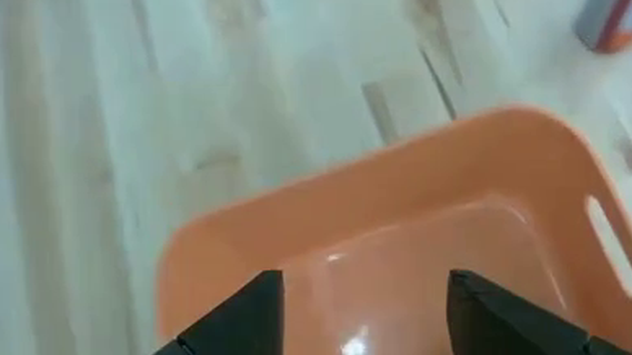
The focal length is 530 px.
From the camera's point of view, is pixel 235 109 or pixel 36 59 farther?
pixel 36 59

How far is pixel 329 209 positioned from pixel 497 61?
151 mm

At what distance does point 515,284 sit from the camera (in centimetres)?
28.0

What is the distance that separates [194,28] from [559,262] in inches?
11.43

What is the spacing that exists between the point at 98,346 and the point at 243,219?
146 mm

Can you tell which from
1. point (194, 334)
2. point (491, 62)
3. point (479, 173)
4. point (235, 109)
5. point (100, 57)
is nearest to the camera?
point (194, 334)

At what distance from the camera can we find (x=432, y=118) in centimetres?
32.8

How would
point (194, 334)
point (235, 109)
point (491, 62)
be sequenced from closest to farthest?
point (194, 334), point (491, 62), point (235, 109)

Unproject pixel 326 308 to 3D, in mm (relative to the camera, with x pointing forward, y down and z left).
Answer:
(298, 74, -6)

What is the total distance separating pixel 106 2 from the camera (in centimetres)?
42.2

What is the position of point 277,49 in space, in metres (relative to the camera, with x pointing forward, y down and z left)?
(0.371, -0.087, 0.026)

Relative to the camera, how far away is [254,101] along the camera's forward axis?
1.182ft

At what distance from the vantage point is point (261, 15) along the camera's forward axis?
0.38 m

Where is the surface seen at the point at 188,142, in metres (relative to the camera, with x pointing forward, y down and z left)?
(0.361, -0.023, 0.086)

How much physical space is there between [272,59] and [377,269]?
0.16 metres

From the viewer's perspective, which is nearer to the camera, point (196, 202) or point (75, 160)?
point (196, 202)

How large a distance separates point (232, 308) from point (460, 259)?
8.95 inches

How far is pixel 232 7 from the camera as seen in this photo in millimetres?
393

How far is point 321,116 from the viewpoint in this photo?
345 mm

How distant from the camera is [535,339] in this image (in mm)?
75

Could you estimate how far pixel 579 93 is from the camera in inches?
12.32

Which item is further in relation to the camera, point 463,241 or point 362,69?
point 362,69
